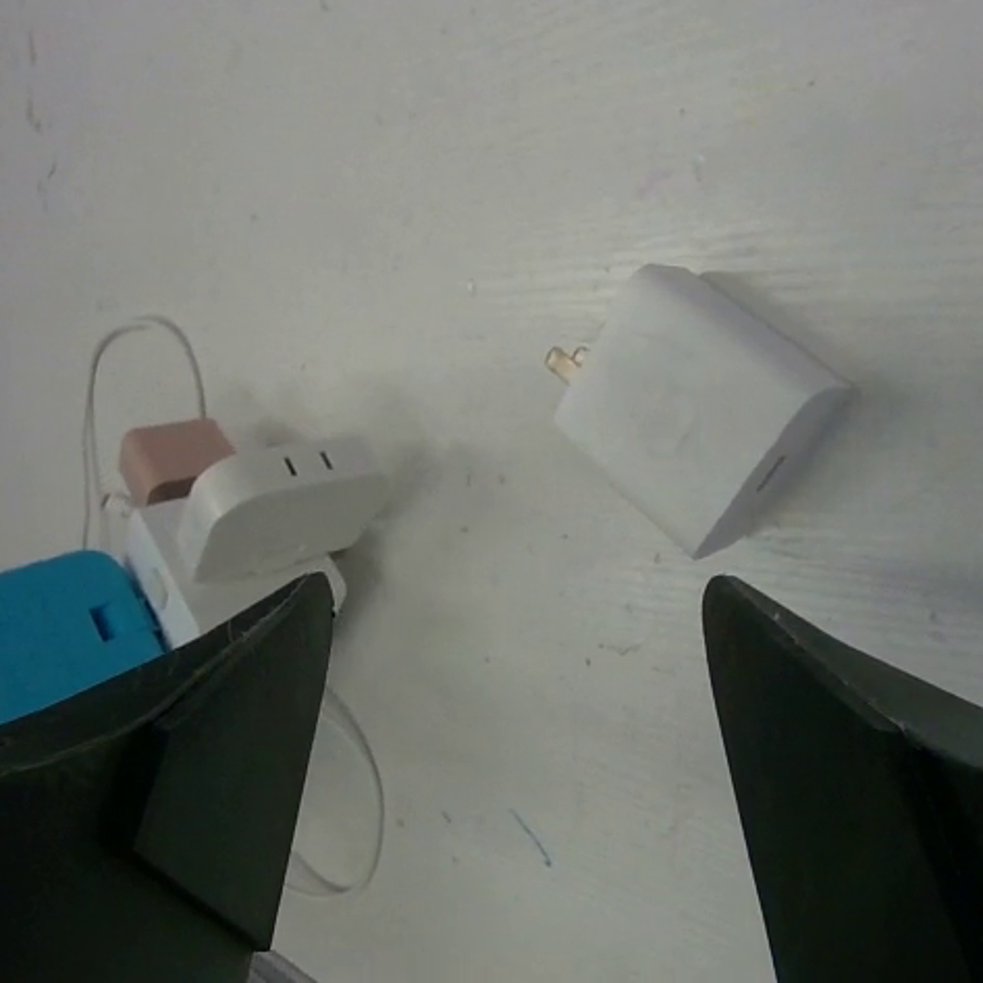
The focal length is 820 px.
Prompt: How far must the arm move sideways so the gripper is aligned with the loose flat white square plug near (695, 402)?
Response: 4.2 centimetres to the right

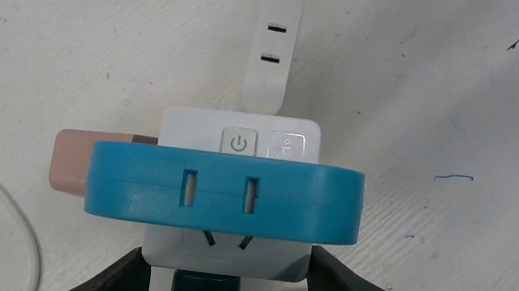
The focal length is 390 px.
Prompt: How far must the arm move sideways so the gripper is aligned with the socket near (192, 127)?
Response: 1.3 centimetres to the left

